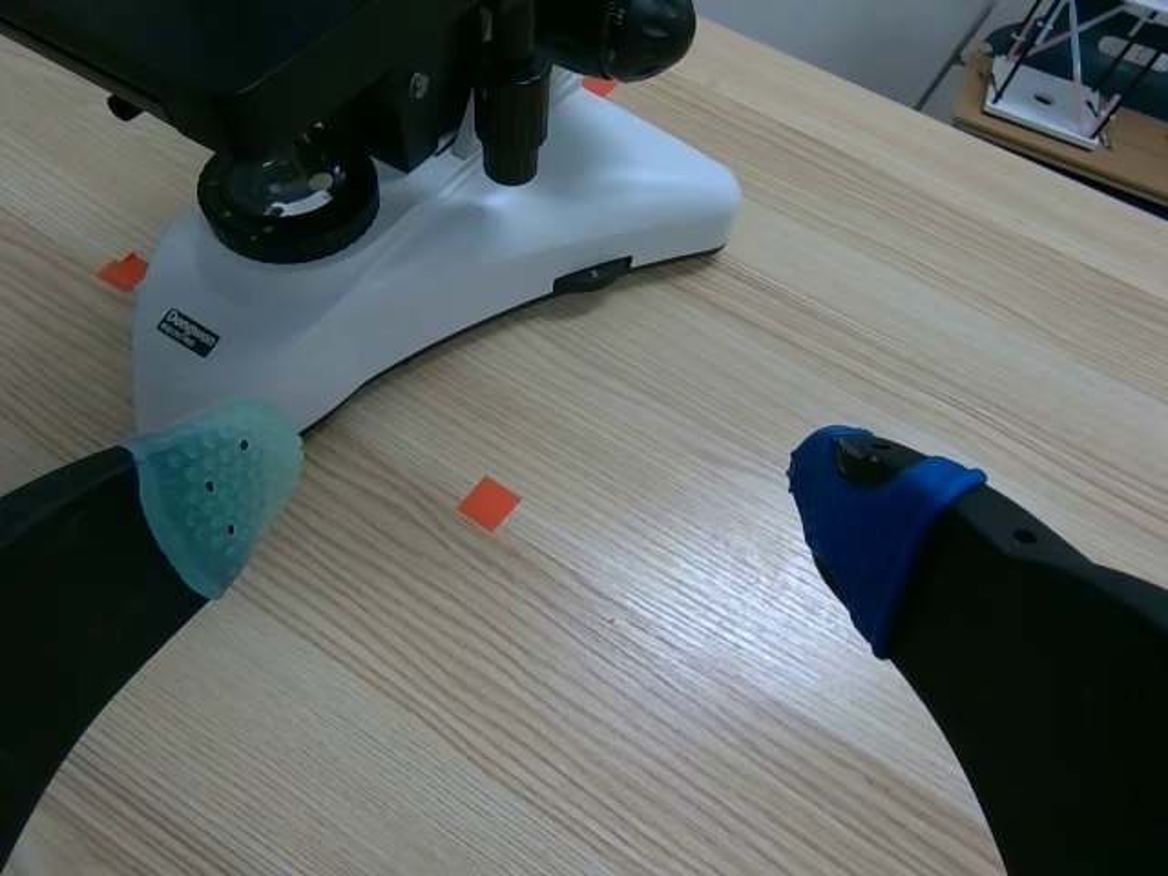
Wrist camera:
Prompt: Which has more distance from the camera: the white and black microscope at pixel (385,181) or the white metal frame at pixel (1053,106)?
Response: white metal frame

